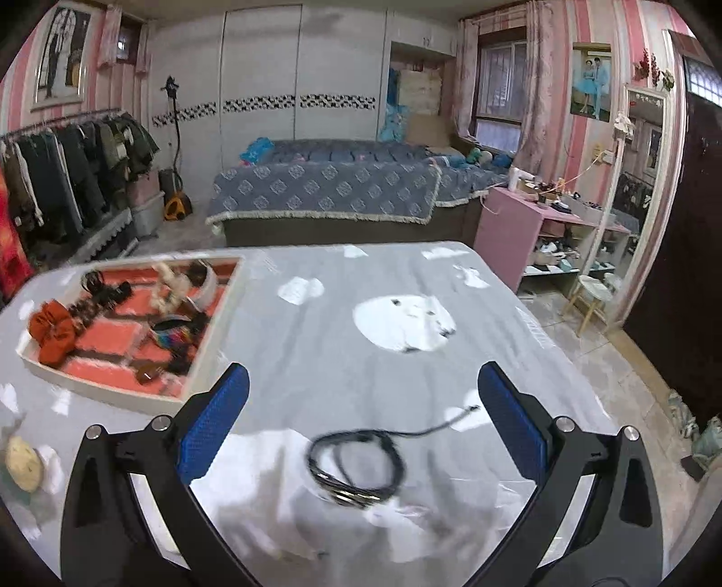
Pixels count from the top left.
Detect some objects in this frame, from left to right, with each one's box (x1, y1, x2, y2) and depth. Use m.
1. bed: [0, 242, 618, 587]; 0.289 m
2. shallow white tray: [17, 253, 248, 415]; 0.205 m
3. yellow vacuum cleaner: [159, 75, 193, 221]; 2.545 m
4. bed: [206, 140, 507, 246]; 1.440 m
5. coiled black cable: [306, 405, 480, 509]; 0.150 m
6. pink desk: [474, 188, 596, 292]; 1.506 m
7. white stool: [561, 275, 613, 337]; 1.377 m

